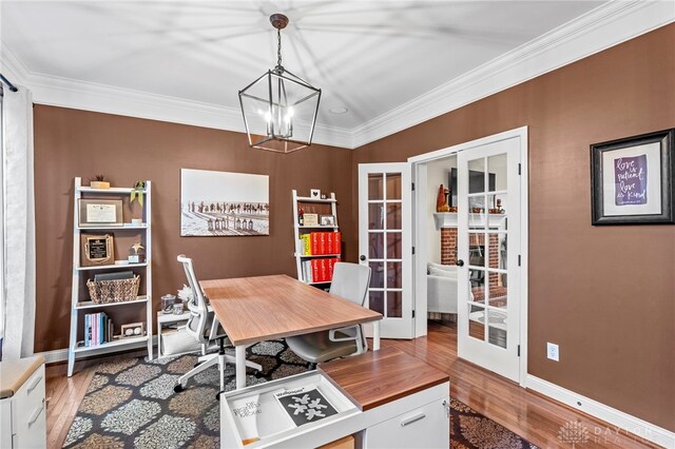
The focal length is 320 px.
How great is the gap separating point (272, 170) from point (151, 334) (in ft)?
7.33

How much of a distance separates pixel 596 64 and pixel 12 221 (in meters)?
4.52

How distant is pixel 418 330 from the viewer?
3.73 meters

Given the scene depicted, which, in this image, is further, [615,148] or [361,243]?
[361,243]

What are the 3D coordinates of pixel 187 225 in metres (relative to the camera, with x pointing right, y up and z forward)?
(-1.67, -0.01, 3.54)

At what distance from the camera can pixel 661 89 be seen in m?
1.86

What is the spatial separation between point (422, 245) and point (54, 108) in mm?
3997

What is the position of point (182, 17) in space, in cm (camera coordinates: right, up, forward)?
(-102, 137, 211)

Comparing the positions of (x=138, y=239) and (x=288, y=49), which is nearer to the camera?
(x=288, y=49)

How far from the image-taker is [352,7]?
2.02 metres

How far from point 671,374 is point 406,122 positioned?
118 inches

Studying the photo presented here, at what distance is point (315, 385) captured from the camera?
154 cm

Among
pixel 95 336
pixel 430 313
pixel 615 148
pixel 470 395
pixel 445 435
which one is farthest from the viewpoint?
pixel 430 313

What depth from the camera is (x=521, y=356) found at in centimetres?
255

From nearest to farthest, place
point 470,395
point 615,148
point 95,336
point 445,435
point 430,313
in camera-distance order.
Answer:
1. point 445,435
2. point 615,148
3. point 470,395
4. point 95,336
5. point 430,313

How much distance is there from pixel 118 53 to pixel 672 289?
13.5 ft

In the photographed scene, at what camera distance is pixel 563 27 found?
87.3 inches

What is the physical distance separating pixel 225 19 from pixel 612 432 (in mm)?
3638

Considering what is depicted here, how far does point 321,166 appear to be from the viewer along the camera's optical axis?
4.41 metres

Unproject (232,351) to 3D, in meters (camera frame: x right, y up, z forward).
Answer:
(-1.04, -1.26, 3.14)

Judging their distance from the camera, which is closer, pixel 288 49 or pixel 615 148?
pixel 615 148

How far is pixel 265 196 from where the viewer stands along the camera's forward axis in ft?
13.0

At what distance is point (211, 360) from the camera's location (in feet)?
8.62
